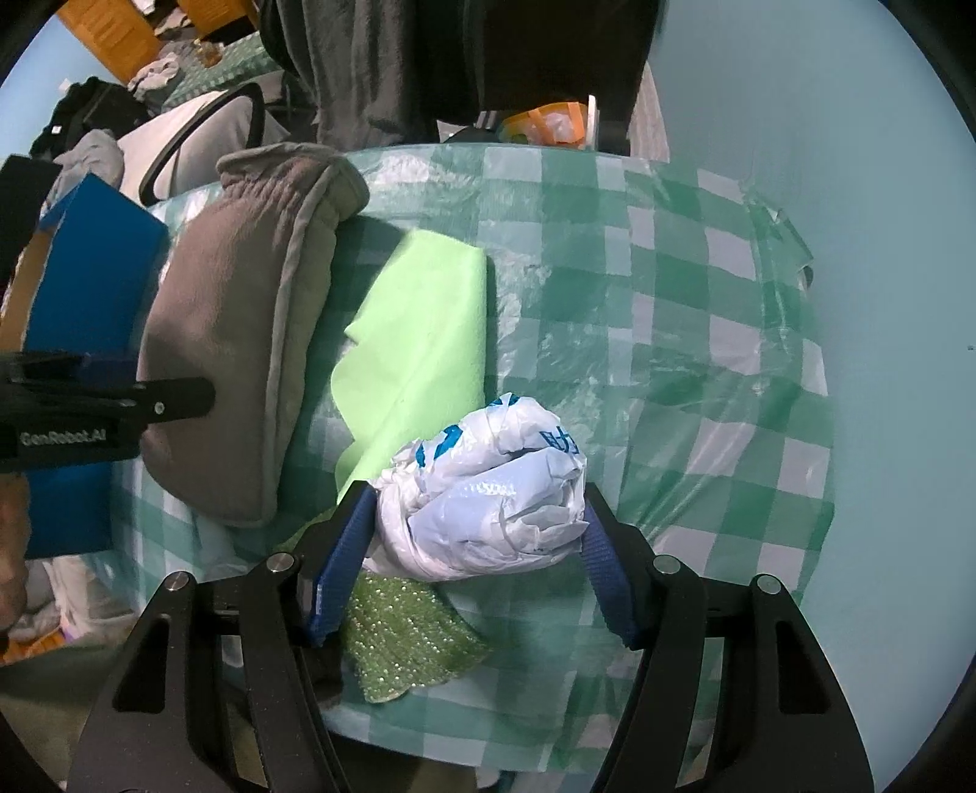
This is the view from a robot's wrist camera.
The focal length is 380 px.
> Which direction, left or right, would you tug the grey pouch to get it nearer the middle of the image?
right
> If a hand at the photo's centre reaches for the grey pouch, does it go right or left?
left
